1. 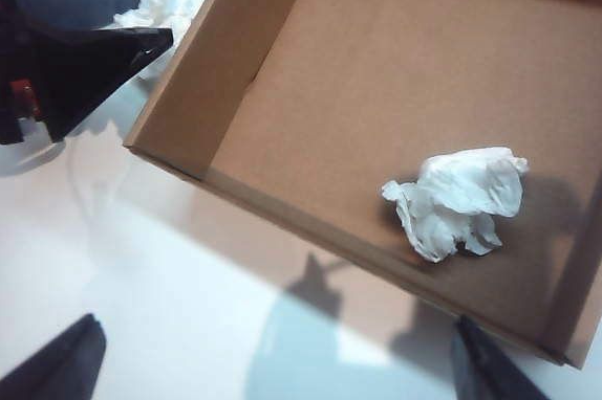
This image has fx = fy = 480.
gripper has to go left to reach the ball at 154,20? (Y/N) Y
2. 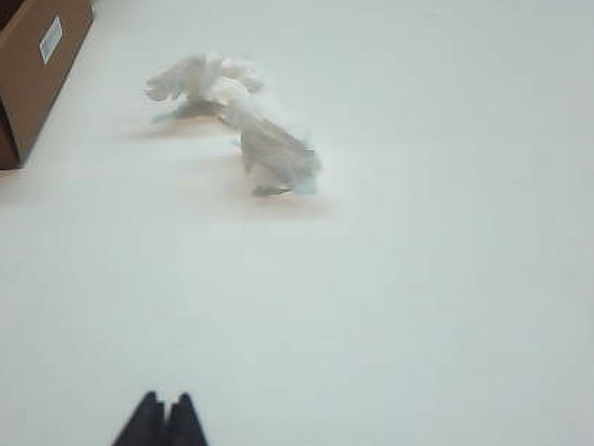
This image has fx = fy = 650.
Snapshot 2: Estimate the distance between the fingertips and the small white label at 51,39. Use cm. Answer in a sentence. The distance from the fingertips to the small white label at 51,39 is 34.7 cm.
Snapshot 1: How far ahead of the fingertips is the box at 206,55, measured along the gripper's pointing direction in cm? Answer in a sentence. The forward distance from the fingertips along the gripper's pointing direction to the box at 206,55 is 17.3 cm.
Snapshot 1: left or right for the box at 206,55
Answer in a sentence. Aligning the TCP with the box at 206,55 requires a shift to the left.
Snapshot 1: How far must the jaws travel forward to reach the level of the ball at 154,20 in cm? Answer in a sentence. The approach depth from the fingertips to the ball at 154,20 is about 24.6 cm.
